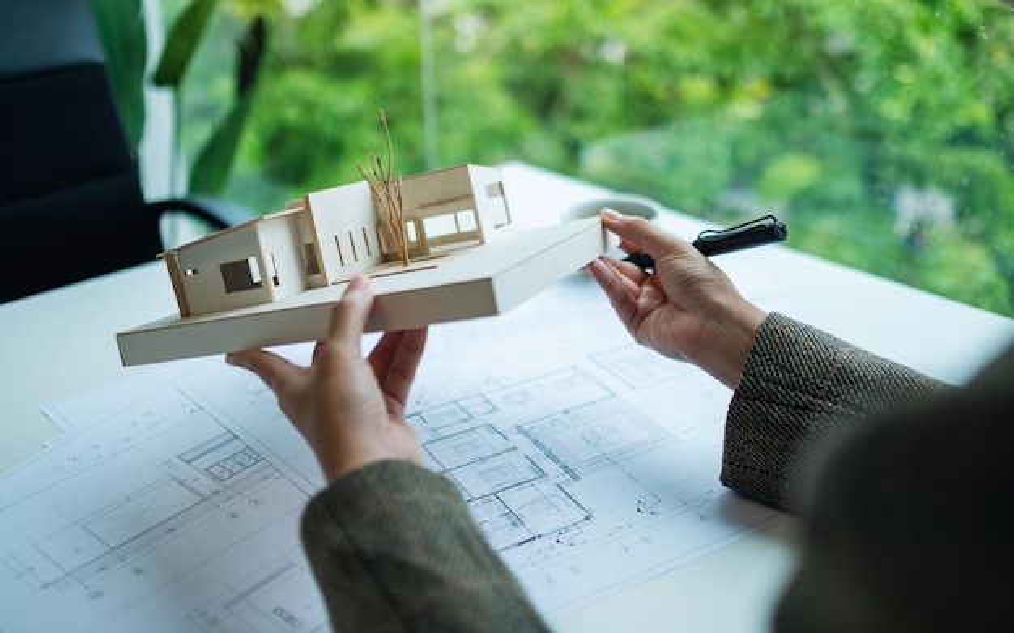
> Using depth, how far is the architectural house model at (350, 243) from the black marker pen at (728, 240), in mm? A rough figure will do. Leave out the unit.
253
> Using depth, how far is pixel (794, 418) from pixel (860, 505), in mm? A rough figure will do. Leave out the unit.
205
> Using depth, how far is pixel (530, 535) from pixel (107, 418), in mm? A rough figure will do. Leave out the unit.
328
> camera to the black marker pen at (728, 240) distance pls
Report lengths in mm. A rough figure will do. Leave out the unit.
831
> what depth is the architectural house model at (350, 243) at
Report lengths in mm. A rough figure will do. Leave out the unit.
780
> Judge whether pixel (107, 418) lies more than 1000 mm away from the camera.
No
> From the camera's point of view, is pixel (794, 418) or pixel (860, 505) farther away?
pixel (794, 418)
